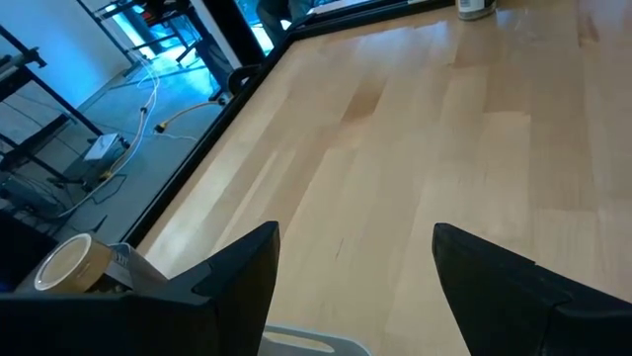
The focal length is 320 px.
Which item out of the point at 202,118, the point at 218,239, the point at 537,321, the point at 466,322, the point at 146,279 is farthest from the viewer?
the point at 202,118

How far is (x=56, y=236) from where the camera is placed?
8.381 feet

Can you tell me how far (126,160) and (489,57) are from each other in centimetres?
326.1

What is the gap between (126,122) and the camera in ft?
11.941

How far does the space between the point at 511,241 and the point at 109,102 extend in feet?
17.071

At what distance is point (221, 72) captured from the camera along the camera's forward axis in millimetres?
2965

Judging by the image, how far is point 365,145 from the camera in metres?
0.414

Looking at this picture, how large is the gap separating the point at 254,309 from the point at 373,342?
209 mm

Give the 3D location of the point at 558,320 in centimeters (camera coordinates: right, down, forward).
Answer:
(4.2, 2.4, 5.5)

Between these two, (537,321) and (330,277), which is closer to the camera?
(537,321)

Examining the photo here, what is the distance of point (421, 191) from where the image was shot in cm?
33.4

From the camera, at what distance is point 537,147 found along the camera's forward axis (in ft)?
1.024

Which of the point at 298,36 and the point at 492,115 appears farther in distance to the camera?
the point at 298,36

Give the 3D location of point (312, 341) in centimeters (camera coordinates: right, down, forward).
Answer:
(-0.4, 10.7, 21.4)

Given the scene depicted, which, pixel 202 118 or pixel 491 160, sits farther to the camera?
pixel 202 118

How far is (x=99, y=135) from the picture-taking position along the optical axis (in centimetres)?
333.0

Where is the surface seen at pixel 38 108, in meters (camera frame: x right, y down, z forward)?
(-2.916, -0.760, 3.284)

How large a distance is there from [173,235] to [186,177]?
122 mm

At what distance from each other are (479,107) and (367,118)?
14.2 cm

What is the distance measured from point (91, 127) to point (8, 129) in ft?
2.193

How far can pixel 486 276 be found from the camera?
0.076m

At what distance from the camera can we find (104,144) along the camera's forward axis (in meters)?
3.117

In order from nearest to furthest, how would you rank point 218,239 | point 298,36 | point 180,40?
point 218,239, point 298,36, point 180,40
